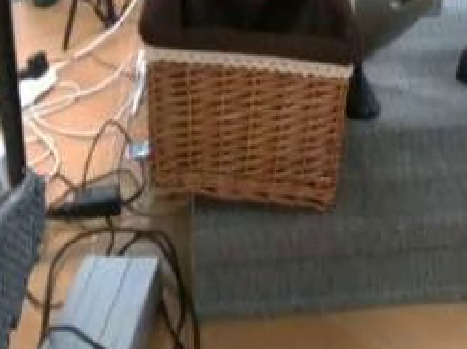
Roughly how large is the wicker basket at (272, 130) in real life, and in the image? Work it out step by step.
True span ≈ 28.8 cm
Endpoints: (152, 117), (341, 138)
Apparent span = √((341 - 152)² + (138 - 117)²) = 190 px
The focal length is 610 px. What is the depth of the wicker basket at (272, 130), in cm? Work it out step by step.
Distance = focal length × true span / apparent span = 610 × 28.8 / 190 = 92.5 cm
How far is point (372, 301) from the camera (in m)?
0.96
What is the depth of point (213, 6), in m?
1.22
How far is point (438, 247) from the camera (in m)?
0.93
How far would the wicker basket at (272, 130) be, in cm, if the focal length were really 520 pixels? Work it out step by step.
Distance = focal length × true span / apparent span = 520 × 28.8 / 190 = 78.8 cm
